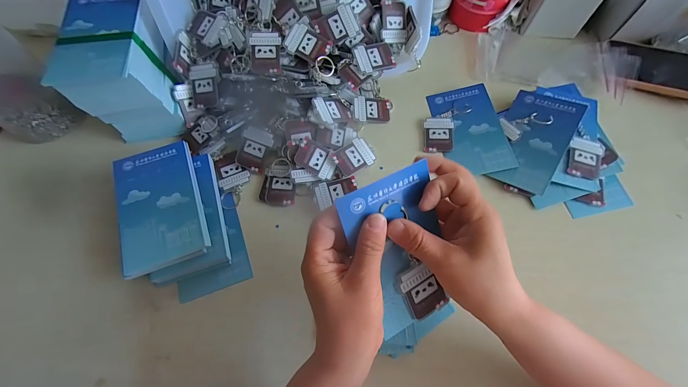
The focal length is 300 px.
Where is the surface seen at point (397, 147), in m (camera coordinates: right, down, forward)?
(0.070, -0.060, 0.397)

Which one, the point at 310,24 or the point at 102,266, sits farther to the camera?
the point at 310,24

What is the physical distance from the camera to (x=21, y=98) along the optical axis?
370mm

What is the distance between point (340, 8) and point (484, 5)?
228mm

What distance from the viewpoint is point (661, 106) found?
422 millimetres

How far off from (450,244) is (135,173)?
338 mm

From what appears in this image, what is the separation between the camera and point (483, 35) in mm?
476

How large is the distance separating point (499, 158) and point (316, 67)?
0.832ft

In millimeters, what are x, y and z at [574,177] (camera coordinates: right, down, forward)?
(274, -19, 357)

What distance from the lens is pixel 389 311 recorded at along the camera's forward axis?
0.834 feet

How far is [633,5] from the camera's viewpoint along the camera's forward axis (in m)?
0.417

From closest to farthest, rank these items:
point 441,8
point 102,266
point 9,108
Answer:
point 102,266
point 9,108
point 441,8

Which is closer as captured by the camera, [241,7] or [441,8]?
[241,7]

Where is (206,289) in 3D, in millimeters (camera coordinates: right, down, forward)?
(-150, 105, 327)

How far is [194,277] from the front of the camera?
32.8cm

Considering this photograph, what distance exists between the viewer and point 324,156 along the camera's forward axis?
0.371 m

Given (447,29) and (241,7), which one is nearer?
(241,7)

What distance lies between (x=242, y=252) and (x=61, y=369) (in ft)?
0.673

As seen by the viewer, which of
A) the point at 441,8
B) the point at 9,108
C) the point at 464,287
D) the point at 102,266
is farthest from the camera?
the point at 441,8

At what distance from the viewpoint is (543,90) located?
0.400 meters

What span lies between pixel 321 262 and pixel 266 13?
322 millimetres

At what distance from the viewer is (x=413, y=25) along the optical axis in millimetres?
413

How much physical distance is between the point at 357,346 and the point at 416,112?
317mm
